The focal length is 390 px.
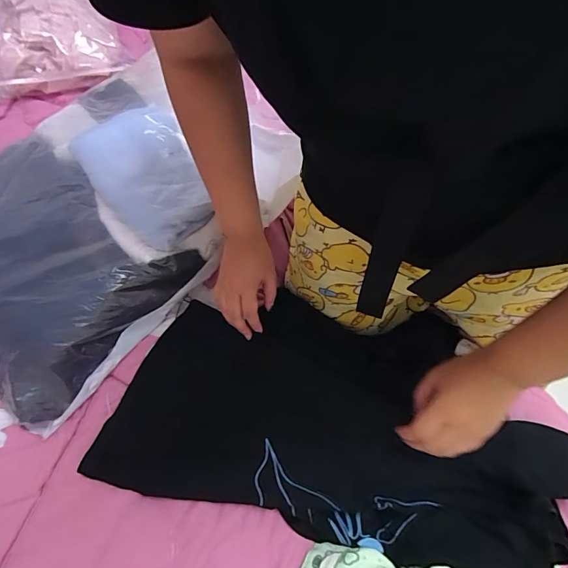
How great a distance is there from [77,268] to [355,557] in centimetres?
49.1

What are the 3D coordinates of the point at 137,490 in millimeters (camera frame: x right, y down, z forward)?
(-181, 254, 457)

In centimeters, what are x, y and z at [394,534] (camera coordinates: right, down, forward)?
(12.9, 29.6, 45.3)

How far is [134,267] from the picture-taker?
527 millimetres

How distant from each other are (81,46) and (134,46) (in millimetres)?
180

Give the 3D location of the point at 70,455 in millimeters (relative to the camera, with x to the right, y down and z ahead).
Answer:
(-281, 225, 484)

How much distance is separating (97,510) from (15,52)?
858mm

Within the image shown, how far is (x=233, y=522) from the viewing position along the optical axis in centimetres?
45.6

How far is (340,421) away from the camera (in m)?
0.516

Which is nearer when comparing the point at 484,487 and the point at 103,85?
the point at 484,487

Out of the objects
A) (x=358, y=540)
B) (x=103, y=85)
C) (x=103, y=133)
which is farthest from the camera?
(x=103, y=85)

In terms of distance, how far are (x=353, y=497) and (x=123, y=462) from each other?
0.289 meters

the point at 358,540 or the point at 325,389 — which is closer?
the point at 358,540

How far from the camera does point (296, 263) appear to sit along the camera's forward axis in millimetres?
575

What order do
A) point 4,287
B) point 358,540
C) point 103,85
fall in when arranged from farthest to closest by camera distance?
point 103,85, point 4,287, point 358,540

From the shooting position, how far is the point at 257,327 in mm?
518

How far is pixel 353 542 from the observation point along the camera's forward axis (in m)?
0.440

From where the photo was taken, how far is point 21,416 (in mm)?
461

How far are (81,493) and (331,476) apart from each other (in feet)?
1.020

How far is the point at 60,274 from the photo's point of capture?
50.5cm

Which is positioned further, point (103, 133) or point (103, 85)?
point (103, 85)

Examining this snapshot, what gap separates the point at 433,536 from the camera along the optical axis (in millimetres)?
441

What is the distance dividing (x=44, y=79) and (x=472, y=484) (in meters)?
1.036
